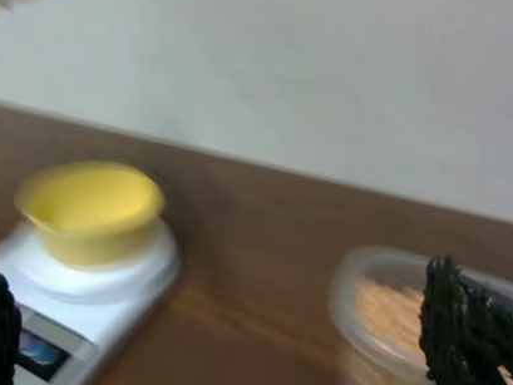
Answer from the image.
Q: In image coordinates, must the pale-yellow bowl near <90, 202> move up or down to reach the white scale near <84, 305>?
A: down
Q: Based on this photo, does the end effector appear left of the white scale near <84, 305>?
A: no
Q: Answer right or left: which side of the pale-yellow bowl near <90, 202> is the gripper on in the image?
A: right
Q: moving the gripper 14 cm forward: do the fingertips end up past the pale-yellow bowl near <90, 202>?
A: no
